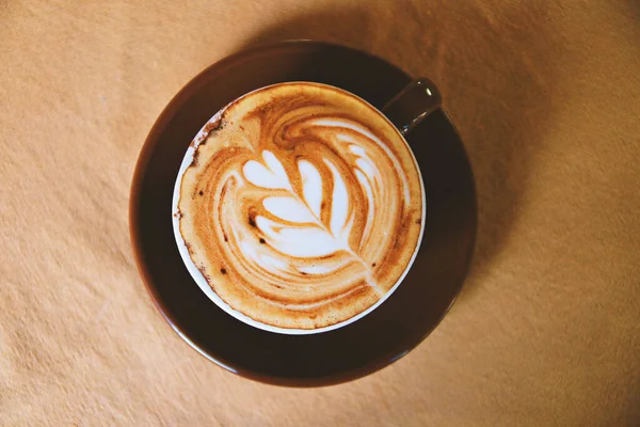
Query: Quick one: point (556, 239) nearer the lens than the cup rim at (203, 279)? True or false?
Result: False
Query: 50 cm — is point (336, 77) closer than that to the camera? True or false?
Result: True
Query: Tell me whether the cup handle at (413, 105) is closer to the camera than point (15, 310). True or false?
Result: True
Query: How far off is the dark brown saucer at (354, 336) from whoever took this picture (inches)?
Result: 11.1 in
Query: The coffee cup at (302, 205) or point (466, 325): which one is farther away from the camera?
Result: Point (466, 325)
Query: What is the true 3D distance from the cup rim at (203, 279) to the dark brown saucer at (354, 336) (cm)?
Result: 7.2 cm
